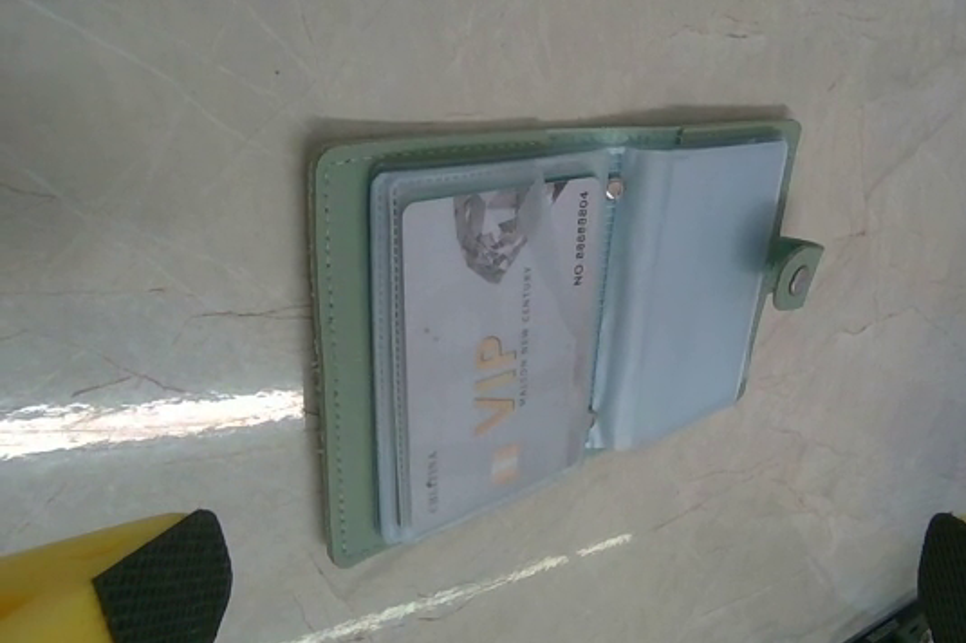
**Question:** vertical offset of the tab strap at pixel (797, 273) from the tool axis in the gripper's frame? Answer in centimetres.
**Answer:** 2.1cm down.

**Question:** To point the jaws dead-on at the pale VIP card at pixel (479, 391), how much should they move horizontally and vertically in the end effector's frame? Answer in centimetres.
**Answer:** 2.2cm left, then 2.8cm down.

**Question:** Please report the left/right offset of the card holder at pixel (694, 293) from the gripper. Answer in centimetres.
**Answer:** 3.8cm right.

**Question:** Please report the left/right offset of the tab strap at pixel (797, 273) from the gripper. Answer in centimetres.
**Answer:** 7.0cm right.

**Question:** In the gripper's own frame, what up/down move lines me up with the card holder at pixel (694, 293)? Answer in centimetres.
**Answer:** 2.5cm down.

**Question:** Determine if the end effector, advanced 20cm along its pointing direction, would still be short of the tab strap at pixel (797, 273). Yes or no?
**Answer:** No.

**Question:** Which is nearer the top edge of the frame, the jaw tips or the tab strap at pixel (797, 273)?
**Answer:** The tab strap at pixel (797, 273).

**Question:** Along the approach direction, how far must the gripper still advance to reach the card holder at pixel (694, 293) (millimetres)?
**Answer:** Approx. 124mm.

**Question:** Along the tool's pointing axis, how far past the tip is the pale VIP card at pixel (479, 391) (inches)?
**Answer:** Approx. 3.0in.

